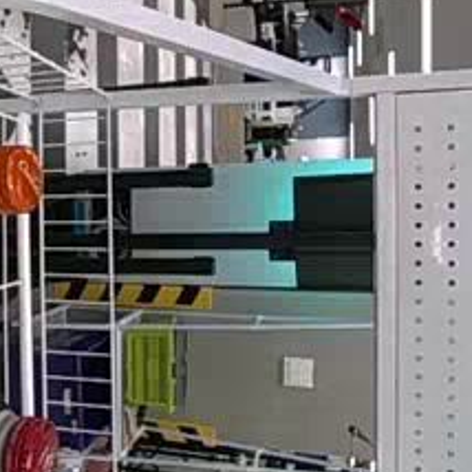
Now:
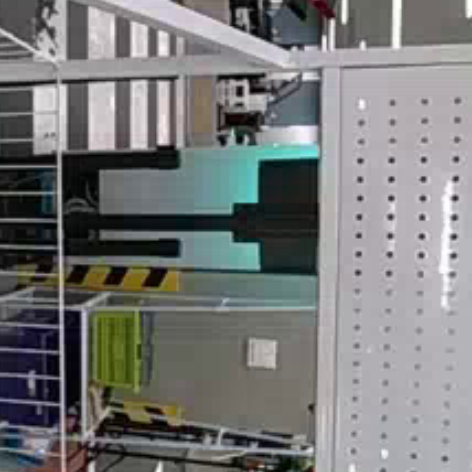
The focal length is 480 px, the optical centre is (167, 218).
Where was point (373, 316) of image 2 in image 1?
[436, 342]
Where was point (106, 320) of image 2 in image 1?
[141, 339]
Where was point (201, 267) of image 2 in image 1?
[236, 285]
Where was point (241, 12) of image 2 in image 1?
[266, 26]
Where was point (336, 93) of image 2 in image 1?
[390, 119]
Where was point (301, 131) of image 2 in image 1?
[329, 143]
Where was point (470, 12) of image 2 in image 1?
out of view
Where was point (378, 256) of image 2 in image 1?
[439, 284]
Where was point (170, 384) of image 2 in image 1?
[205, 403]
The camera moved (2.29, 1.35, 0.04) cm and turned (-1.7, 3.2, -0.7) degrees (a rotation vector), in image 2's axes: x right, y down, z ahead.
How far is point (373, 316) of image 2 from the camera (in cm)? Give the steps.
In image 1: (436, 342)
Lens distortion: small
Without the rotation = (436, 342) rotated by (1.7, -3.2, 0.7) degrees = (399, 327)
Parallax in x = 399 - 373 = 26 px
Pixels from centre = 399 - 167 = 232 px
Depth = (focal length · move right - pixels from centre · move ahead) / parallax = (480 · 2.29 - 232 · 0.04) / 26 = (1099.2 - 9.28) / 26 = 1089.92 / 26 = 41.9 cm
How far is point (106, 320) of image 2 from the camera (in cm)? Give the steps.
In image 1: (141, 339)
Lens distortion: small
Without the rotation = (141, 339) rotated by (1.7, -3.2, 0.7) degrees = (113, 324)
Parallax in x = 113 - 106 = 7 px, too small to triangulate
Depth ≈ 192.2 cm
